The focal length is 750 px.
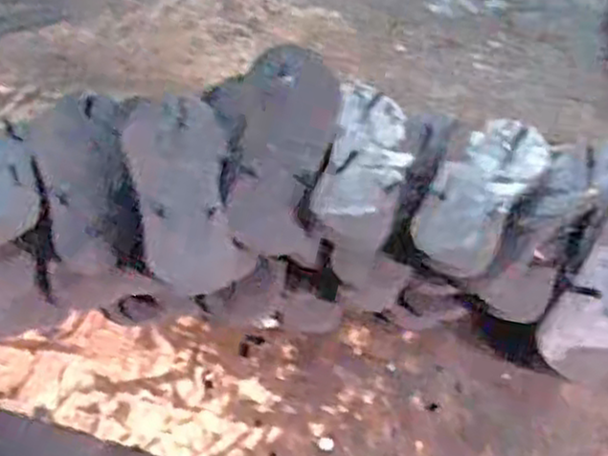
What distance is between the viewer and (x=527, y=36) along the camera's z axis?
1149 millimetres

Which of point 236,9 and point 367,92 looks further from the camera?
point 236,9

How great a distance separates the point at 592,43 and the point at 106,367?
2.751 ft

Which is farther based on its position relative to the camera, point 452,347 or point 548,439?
point 452,347

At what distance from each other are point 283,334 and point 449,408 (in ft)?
0.58

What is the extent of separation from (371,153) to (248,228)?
0.13 metres

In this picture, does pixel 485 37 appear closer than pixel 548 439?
No

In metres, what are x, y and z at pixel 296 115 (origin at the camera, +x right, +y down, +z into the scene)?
(-0.007, -0.103, 0.684)

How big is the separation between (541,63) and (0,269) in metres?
0.79

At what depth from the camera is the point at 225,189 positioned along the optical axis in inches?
24.80

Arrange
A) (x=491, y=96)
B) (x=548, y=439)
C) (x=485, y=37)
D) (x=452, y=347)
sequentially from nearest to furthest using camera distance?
(x=548, y=439) < (x=452, y=347) < (x=491, y=96) < (x=485, y=37)

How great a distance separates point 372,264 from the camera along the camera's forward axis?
64.1 cm

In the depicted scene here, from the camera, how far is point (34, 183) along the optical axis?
26.40 inches

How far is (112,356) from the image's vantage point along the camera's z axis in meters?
0.75

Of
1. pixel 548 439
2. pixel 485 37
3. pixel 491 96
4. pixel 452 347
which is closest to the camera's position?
pixel 548 439

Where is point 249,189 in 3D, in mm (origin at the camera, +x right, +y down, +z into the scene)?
(-46, -33, 637)

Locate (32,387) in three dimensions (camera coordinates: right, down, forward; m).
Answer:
(-0.265, 0.155, 0.727)

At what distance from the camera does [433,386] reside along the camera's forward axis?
69.2 centimetres

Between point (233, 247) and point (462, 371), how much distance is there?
25.0 centimetres

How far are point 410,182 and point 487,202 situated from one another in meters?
0.07

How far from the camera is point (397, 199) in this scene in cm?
63.7

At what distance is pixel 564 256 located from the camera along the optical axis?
0.67 meters

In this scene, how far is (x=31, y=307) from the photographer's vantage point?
70.4 centimetres
